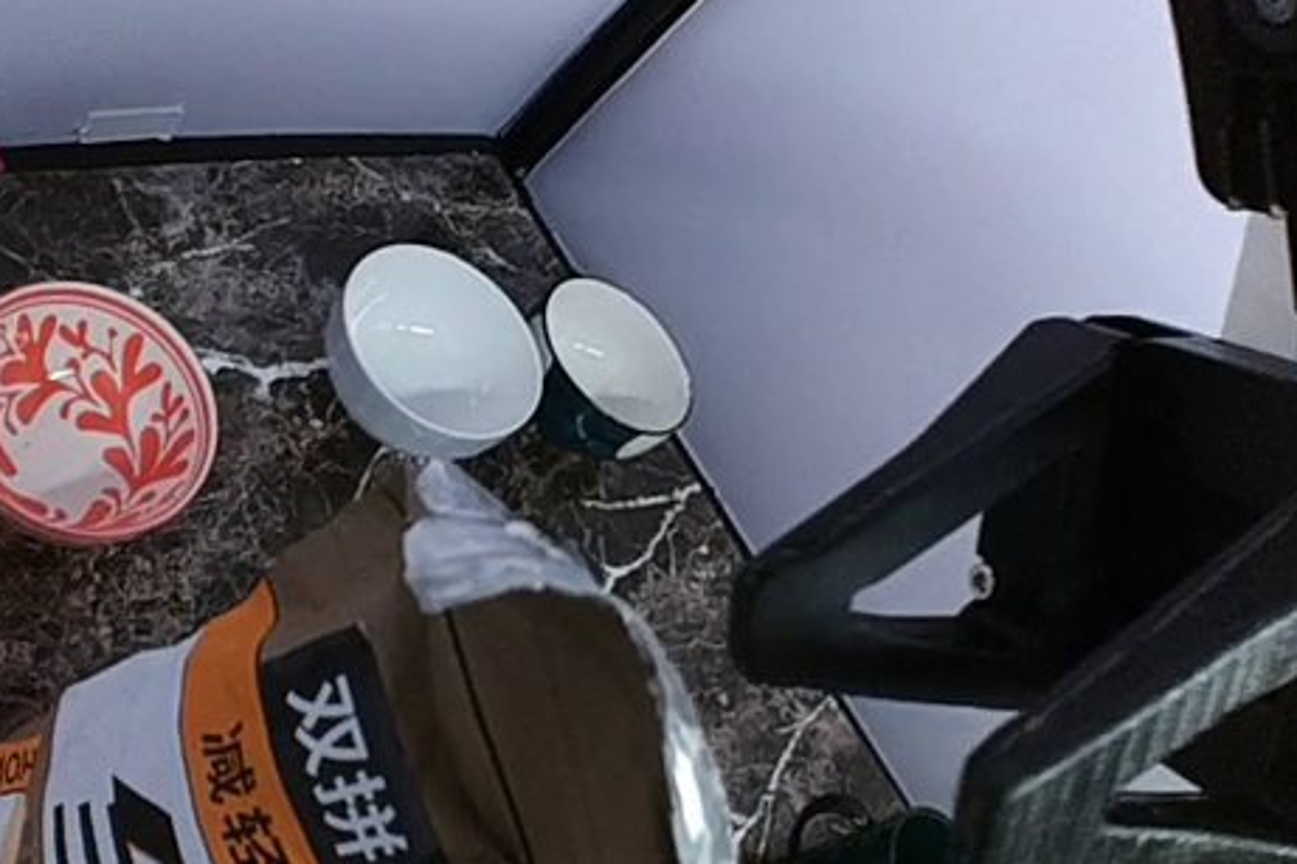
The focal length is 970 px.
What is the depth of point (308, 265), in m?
0.522
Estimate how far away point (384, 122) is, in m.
0.649
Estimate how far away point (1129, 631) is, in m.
0.089
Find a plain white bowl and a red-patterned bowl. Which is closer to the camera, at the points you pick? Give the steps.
Plain white bowl: at (431, 350), depth ≈ 51.0 cm
Red-patterned bowl: at (80, 403), depth ≈ 36.1 cm
Depths: 36.1 < 51.0
Answer: red-patterned bowl
